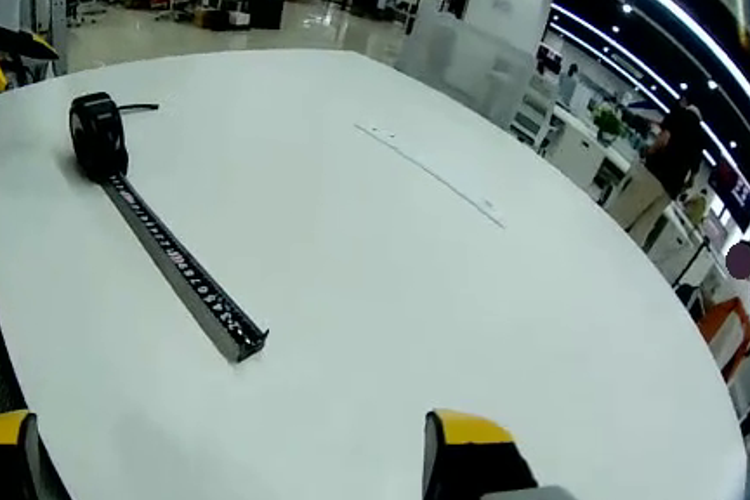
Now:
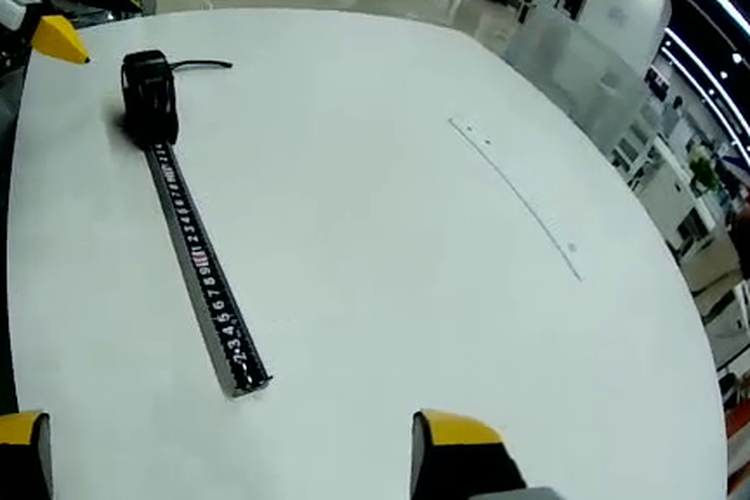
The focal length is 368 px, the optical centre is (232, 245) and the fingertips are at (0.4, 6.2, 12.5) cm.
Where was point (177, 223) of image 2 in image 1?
[148, 234]
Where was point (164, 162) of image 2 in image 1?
[121, 189]
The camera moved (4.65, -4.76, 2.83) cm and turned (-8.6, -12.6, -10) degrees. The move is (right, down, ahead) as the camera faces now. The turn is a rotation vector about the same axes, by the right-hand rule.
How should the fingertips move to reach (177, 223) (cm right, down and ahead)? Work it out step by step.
Same point in image 1: (148, 234)
Lens distortion: small
Corrected for the turn = (148, 234) rotated by (8.6, 12.6, 10) degrees = (237, 172)
Disparity in x = 237 - 177 = 60 px
Pixels from centre = 237 - 232 = 5 px
Depth = (focal length × move right - pixels from centre × move ahead) / disparity = (368 × 4.65 - 5 × 2.83) / 60 = (1711.2 - 14.15) / 60 = 1697.05 / 60 = 28.3 cm
Right of the camera = (x - centre x) × depth / focal length = (177 - 232) × 28.3 / 368 = -4.2 cm
Down from the camera = (y - centre y) × depth / focal length = (223 - 245) × 28.3 / 368 = -1.7 cm
Offset = (right, down, depth) - fingertips = (-4.2, -1.7, 28.3) - (0.4, 6.2, 12.5) = (-4.6, -7.9, 15.8) cm
If I closed now, would that point be between the fingertips? no
